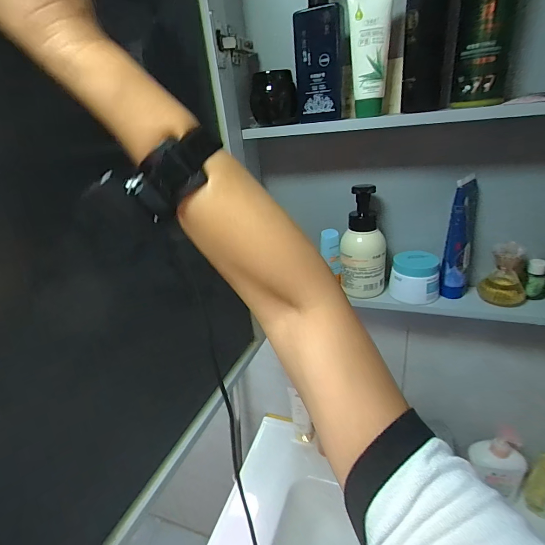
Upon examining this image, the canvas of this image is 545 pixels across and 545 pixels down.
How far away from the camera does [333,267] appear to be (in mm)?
574

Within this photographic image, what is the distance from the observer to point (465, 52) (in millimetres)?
396

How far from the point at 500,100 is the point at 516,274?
23.8 cm

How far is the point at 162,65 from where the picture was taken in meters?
0.539

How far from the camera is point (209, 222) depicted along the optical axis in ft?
0.760

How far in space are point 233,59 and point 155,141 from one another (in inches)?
13.33

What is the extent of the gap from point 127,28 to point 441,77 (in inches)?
18.39

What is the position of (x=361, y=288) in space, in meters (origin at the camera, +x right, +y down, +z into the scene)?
(0.145, 0.025, 0.546)

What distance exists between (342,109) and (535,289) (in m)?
0.402

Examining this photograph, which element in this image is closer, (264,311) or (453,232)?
(264,311)

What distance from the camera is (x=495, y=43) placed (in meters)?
0.378

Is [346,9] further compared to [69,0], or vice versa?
[346,9]

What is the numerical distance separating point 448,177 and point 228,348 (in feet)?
1.332

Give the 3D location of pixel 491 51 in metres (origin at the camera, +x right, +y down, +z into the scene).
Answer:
(0.249, -0.252, 0.381)

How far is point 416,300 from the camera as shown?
0.534 meters

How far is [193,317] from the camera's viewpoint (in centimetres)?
52.8

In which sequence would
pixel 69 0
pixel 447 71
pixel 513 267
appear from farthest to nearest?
1. pixel 513 267
2. pixel 447 71
3. pixel 69 0

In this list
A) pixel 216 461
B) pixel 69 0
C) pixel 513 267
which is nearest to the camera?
pixel 69 0

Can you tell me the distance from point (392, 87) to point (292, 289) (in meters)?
0.382

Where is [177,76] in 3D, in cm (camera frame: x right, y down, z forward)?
(-15.4, -31.9, 54.3)

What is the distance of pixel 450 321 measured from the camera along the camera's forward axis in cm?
53.6

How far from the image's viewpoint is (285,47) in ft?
1.512

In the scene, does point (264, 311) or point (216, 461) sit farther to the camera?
point (216, 461)
